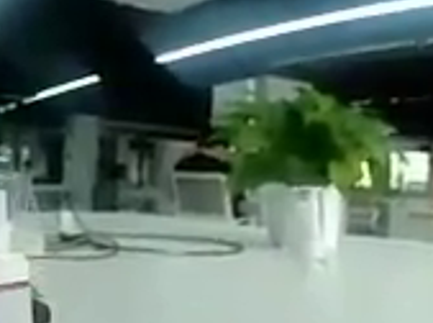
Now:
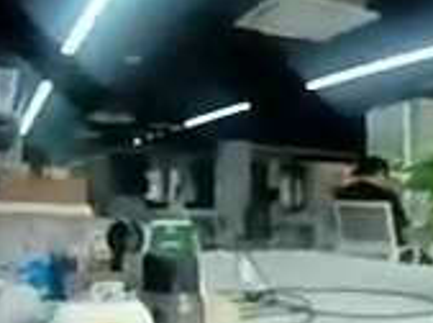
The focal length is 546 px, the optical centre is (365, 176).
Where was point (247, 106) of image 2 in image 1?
[97, 79]
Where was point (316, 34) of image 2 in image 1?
[167, 6]
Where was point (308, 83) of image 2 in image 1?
[157, 56]
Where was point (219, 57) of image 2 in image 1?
[72, 27]
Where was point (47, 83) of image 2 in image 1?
out of view
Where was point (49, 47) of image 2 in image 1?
out of view
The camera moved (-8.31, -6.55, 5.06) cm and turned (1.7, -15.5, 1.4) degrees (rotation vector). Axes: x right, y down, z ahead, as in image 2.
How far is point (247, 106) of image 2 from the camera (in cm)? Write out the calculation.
Match in image 1: (97, 79)
Lens distortion: too large to triangulate
Depth: about 590.0 cm
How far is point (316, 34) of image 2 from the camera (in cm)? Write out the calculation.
Match in image 1: (167, 6)
Lens distortion: too large to triangulate
Depth: about 462.1 cm
